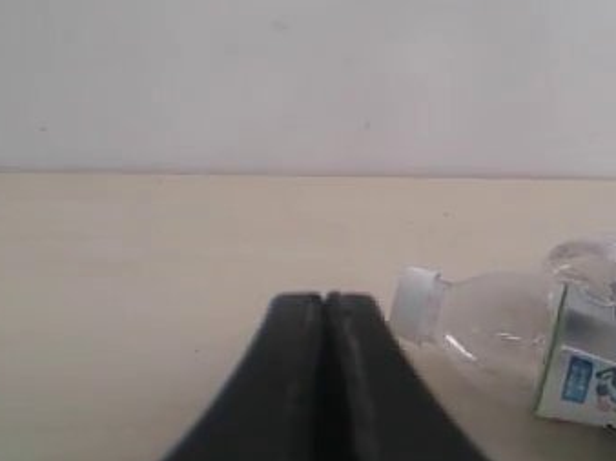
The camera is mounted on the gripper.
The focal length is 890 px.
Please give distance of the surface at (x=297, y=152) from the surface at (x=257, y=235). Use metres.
0.11 metres
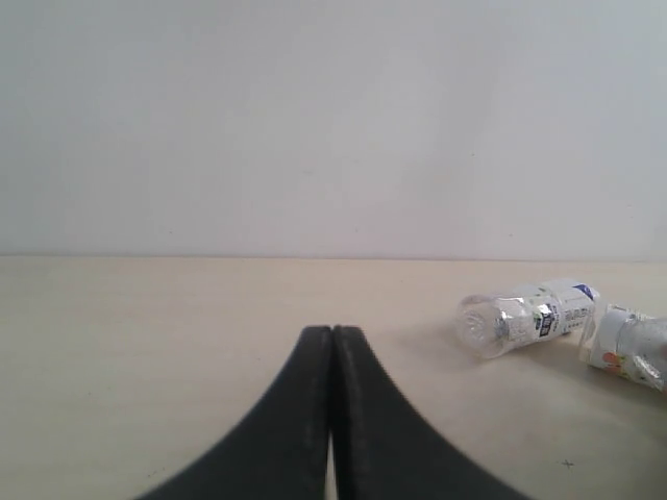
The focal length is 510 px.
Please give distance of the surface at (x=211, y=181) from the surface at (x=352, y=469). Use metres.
0.60 metres
